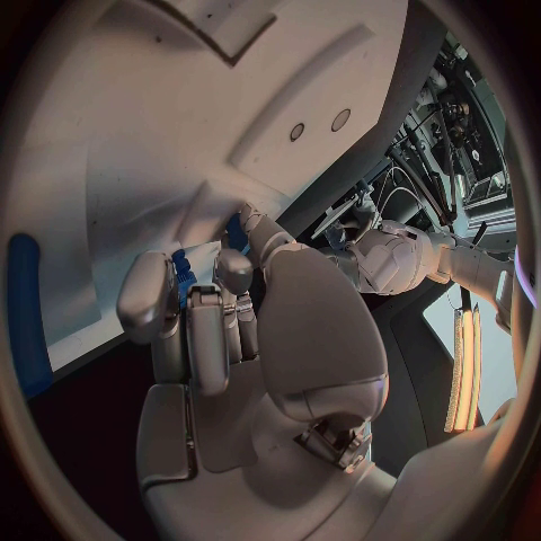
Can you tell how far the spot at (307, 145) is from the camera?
0.109 m

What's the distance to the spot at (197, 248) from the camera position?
0.145 m

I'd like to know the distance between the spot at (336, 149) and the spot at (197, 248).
0.182 m

